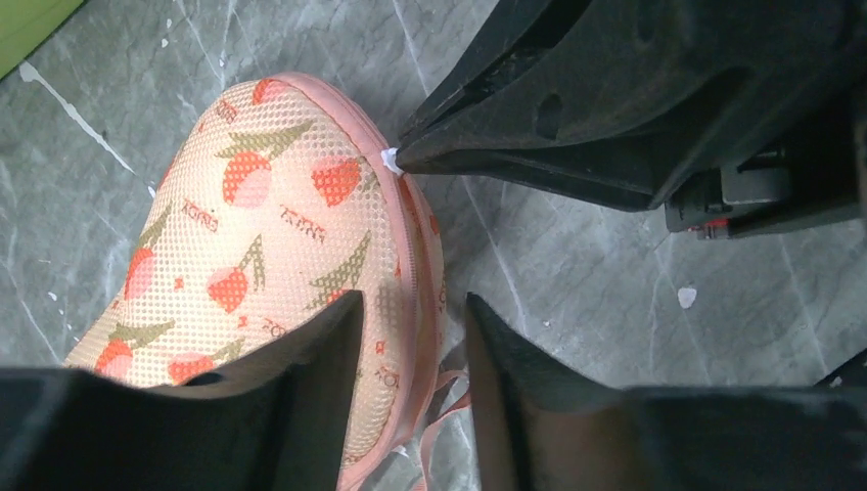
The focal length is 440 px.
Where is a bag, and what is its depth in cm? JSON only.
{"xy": [287, 224], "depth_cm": 17.3}
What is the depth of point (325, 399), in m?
0.095
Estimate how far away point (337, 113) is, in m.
0.165
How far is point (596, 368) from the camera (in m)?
0.228
